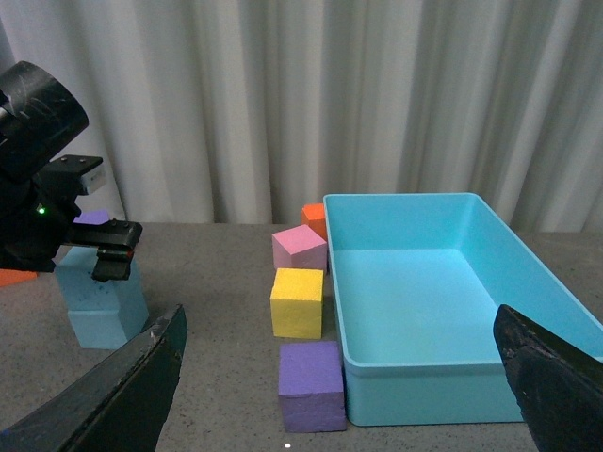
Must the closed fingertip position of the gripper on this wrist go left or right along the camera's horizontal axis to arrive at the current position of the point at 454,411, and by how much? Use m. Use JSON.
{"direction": "right", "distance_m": 0.133}

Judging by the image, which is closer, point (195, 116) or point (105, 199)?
point (195, 116)

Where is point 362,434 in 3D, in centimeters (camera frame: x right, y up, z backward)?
(5.7, -19.4, -35.4)

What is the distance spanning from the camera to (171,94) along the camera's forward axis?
593 millimetres

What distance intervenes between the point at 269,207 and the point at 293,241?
19.6 cm

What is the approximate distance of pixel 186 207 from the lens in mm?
698

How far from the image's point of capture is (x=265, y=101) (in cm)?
62.5

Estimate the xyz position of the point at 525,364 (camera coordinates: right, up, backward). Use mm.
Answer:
(52, -31, -87)

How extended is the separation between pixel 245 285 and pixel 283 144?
276 millimetres

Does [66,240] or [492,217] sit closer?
[66,240]

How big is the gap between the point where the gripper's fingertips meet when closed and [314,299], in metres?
0.334

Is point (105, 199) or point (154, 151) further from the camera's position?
point (105, 199)

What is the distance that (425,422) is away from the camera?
1.165ft

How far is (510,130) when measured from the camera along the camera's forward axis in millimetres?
635

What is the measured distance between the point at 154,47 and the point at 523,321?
61.3cm

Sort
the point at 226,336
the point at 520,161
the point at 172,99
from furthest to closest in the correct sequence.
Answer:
1. the point at 520,161
2. the point at 172,99
3. the point at 226,336

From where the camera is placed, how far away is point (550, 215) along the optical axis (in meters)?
0.688

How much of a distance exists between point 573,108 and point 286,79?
47.7cm

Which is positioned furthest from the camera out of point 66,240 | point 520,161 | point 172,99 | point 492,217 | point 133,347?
point 520,161

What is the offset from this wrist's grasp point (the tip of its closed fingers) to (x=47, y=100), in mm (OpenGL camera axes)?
(-187, 114, -161)

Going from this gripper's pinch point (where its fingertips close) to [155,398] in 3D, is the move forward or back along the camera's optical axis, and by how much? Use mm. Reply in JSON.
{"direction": "back", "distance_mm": 18}

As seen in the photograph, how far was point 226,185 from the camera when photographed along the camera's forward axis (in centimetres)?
69.7

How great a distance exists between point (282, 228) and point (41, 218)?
1.408 ft

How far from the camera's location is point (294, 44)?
590 mm

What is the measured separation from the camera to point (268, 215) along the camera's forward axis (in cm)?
71.8

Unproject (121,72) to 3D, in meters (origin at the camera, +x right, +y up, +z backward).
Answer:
(-0.286, 0.251, -0.589)

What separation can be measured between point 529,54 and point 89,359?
754mm
